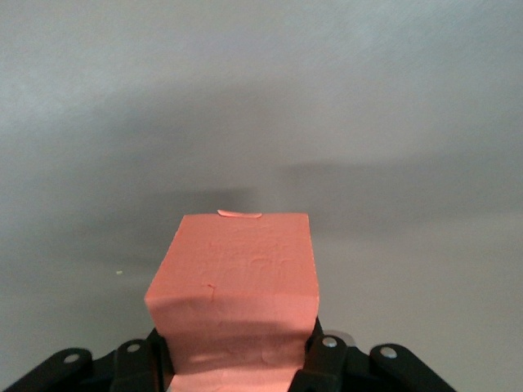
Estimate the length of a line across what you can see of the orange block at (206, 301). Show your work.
Real size: about 6.4 cm
Endpoints: (145, 301), (318, 301)
Size in the image = 318 - 145 = 173 px
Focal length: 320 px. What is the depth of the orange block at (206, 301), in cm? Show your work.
Distance = focal length * real size / size in the image = 320 * 6.4 / 173 = 11.8 cm
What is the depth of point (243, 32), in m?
0.201
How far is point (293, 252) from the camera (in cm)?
14.0
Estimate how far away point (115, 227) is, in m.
0.263
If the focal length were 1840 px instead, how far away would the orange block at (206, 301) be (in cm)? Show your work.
Distance = focal length * real size / size in the image = 1840 * 6.4 / 173 = 68.1 cm
